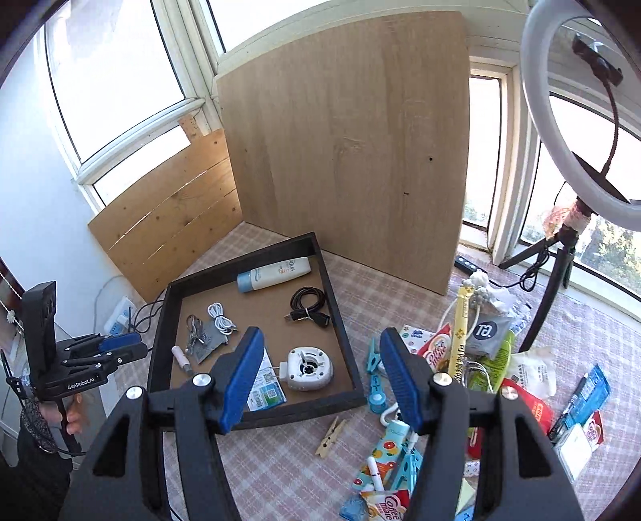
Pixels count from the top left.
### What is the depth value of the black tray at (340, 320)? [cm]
32.7 cm.

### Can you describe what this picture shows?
Black and blue robot grippers reach over a table with a dark-rimmed tray holding a few items, next to a pile of packets, scissors and other small things, with windows and a ring light behind.

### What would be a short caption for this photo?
Robot arms over a cluttered table

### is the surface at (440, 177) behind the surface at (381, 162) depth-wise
No.

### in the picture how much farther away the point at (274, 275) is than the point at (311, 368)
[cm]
15.1 cm.

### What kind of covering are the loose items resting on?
A checked cloth

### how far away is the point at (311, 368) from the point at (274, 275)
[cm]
20.4 cm.

